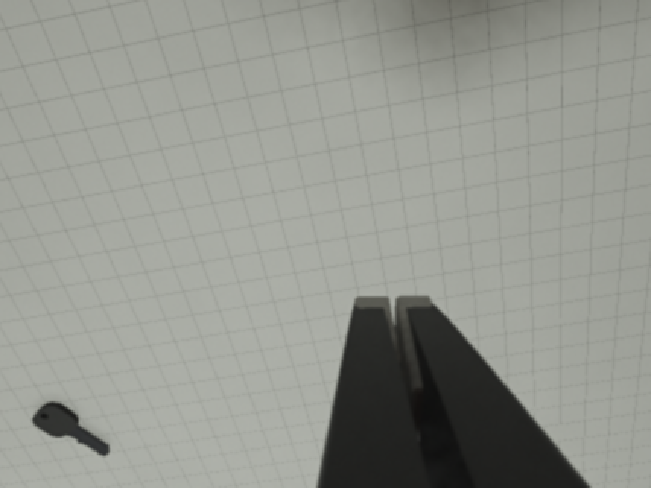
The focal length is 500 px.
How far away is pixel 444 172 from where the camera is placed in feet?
0.613

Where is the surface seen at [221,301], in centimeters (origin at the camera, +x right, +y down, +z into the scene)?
(-4.5, 2.5, 21.6)

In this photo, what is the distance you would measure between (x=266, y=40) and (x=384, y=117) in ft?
0.158

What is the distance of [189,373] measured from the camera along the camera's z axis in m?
0.234

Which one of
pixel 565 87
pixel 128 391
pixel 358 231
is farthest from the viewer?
pixel 128 391

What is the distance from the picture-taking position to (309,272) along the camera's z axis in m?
0.208

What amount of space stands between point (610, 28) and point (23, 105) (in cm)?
20.5

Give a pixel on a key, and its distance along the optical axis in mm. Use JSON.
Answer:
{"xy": [67, 426], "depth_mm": 247}

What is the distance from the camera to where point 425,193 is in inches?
7.51

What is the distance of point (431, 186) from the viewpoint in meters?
0.189

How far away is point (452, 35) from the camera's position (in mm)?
165

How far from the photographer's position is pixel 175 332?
0.224 metres

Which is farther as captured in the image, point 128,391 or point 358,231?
point 128,391

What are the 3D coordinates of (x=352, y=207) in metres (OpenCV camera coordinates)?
(0.011, -0.014, 0.194)

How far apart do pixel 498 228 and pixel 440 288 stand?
0.114 feet

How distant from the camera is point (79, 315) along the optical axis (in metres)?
0.221

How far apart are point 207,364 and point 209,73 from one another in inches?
5.09
